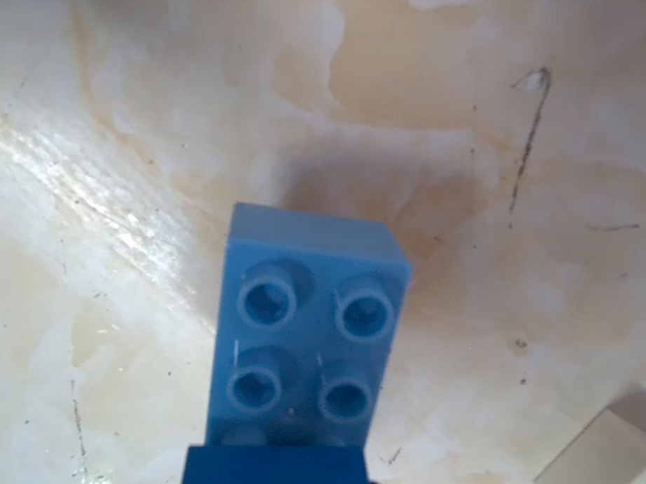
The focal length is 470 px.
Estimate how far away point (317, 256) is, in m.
0.079
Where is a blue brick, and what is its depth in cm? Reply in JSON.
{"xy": [317, 274], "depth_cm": 8.0}
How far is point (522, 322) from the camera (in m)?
0.127
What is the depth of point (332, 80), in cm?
10.5
